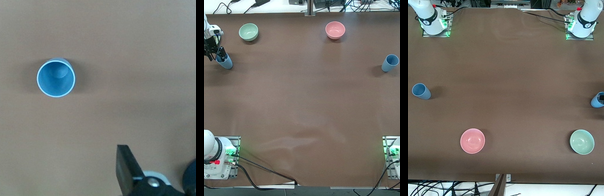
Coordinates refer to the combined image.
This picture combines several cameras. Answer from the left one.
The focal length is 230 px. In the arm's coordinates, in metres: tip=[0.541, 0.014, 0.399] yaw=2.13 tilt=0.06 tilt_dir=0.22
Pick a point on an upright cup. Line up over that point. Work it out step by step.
Upright cup: pixel (56, 78)
Going straight down, the gripper lands at: (65, 64)
Gap right in the image ≈ -0.023 m
Gap up in the image ≈ -0.034 m
Image right, in the arm's axes = (cos(yaw), sin(yaw)) = (cos(2.13), sin(2.13)) = (-0.531, 0.848)
Image up, in the arm's axes = (-sin(yaw), cos(yaw)) = (-0.848, -0.531)
Move = gap right * image right + gap up * image up = -0.023 * (-0.531, 0.848) + (-0.034) * (-0.848, -0.531) = (0.041, -0.001) m
Goal = tip + move = (0.541, 0.014) + (0.041, -0.001) = (0.582, 0.013) m
Distance to move = sqrt(0.041^2 + (-0.001)^2) = 0.041 m
Lined up to begin with (within 0.02 m)? 0.041 >= 0.02, so no
